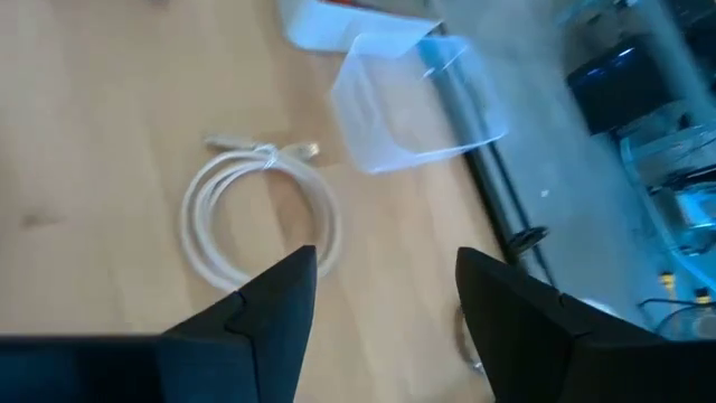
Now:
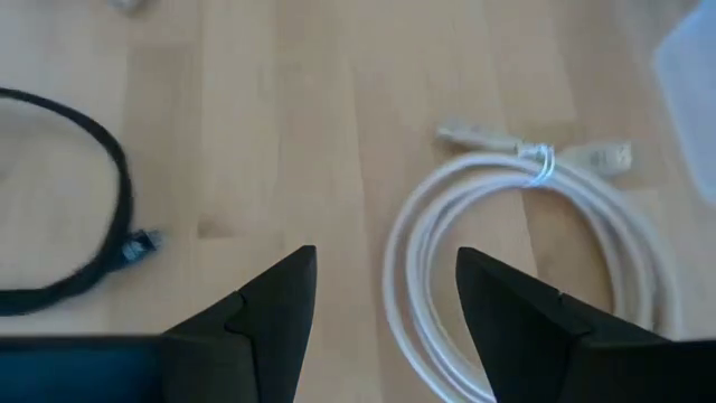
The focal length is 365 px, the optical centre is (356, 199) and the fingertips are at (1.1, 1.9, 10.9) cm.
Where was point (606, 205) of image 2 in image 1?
[308, 176]
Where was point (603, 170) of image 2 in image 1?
[304, 157]
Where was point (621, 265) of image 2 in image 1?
[317, 208]
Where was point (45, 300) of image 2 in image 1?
out of view
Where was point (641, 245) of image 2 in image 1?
[325, 196]
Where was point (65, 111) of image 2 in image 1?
out of view
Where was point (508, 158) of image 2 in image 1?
[250, 153]
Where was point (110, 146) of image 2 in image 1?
out of view
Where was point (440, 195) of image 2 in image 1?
[212, 177]
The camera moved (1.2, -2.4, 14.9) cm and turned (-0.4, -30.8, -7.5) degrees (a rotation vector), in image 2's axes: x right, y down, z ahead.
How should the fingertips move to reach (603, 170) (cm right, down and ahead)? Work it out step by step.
Match in image 1: (304, 157)
Lens distortion: small
Corrected for the turn = (304, 157) rotated by (0.4, 30.8, 7.5) degrees = (515, 158)
Disparity in x = 515 − 603 = -88 px
Pixels from centre = 515 − 356 = 159 px
Depth = (focal length × move right − pixels from centre × move ahead) ÷ disparity = (365 × 1.2 − 159 × 14.9) ÷ (-88) = (438 − 2369.1) ÷ (-88) = -1931.1 ÷ (-88) = 21.9 cm
Right of the camera ≈ 15.0 cm
Down from the camera ≈ -1.8 cm
Offset = (right, down, depth) − fingertips = (15.0, -1.8, 21.9) − (1.1, 1.9, 10.9) = (13.9, -3.7, 11.0) cm
Would the fingertips close on that exact spot? no
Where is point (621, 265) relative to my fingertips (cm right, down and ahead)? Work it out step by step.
Match in image 1: (317, 208)
Lens distortion: small
Corrected for the turn = (317, 208) rotated by (0.4, 30.8, 7.5) degrees = (522, 214)
Disparity in x = 522 − 621 = -99 px
Pixels from centre = 522 − 356 = 166 px
Depth = (focal length × move right − pixels from centre × move ahead) ÷ disparity = (365 × 1.2 − 166 × 14.9) ÷ (-99) = (438 − 2473.4) ÷ (-99) = -2035.4 ÷ (-99) = 20.6 cm
Right of the camera ≈ 15.2 cm
Down from the camera ≈ 3.8 cm
Offset = (right, down, depth) − fingertips = (15.2, 3.8, 20.6) − (1.1, 1.9, 10.9) = (14.1, 1.9, 9.7) cm
Would the fingertips close on that exact spot? no
